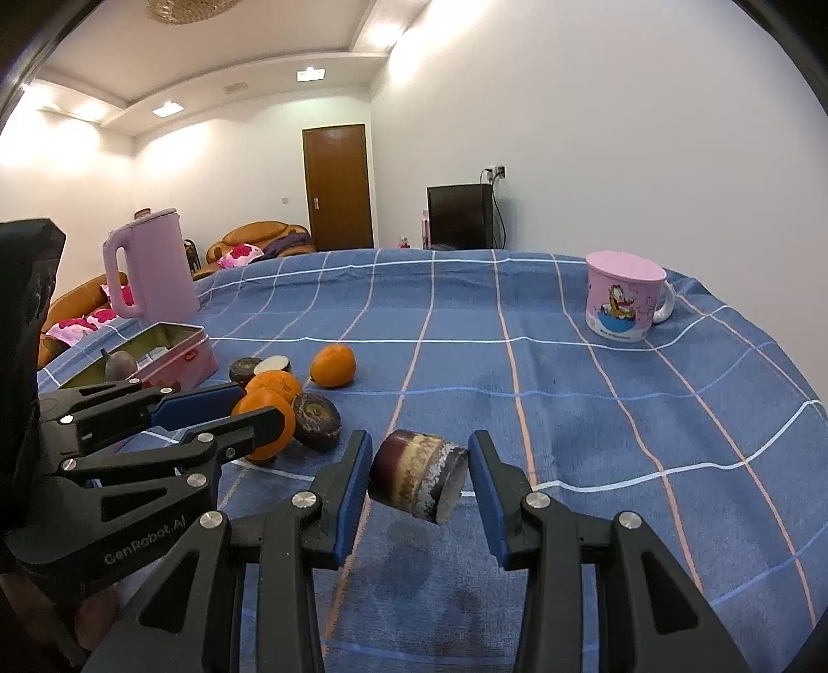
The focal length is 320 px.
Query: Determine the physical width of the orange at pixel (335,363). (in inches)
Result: 1.5
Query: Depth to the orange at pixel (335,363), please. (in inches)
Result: 9.9
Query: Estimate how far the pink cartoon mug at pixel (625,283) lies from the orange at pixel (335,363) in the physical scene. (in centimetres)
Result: 29.3
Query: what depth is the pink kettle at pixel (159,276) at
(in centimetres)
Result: 41.1
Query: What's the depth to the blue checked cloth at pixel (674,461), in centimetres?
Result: 14.6
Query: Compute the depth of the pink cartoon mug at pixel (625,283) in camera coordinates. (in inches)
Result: 10.7
